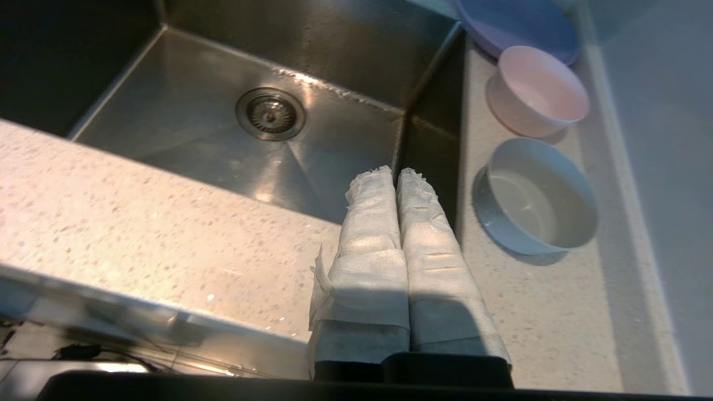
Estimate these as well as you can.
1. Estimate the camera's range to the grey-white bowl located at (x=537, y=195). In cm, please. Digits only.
39.2
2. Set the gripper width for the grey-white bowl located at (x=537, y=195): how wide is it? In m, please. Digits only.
0.122
